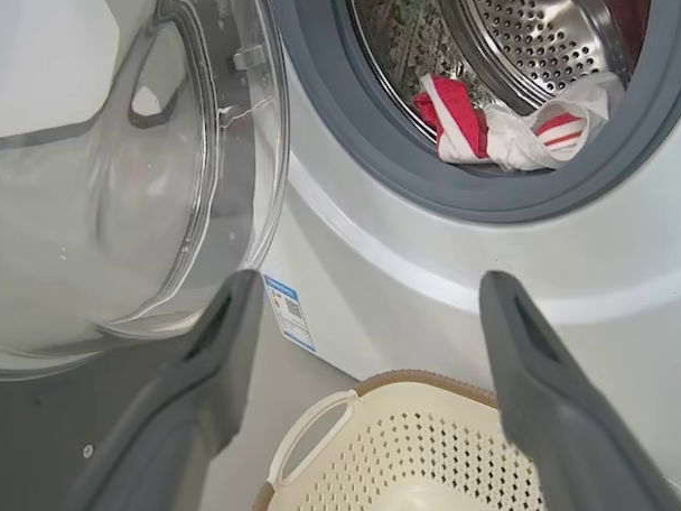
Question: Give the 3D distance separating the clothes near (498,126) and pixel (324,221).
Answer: I'd say 195 mm.

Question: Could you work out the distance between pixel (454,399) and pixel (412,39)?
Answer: About 411 mm apart.

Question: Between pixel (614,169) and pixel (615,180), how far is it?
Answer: It's about 9 mm.

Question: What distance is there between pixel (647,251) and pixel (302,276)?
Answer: 381 mm

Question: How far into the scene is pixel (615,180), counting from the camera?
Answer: I'd say 333 mm.

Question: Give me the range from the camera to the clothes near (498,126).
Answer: 445 mm, roughly.

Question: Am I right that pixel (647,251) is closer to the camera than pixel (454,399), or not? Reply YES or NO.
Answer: YES.

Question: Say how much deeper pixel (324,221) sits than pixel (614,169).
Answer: It's 223 mm farther away.

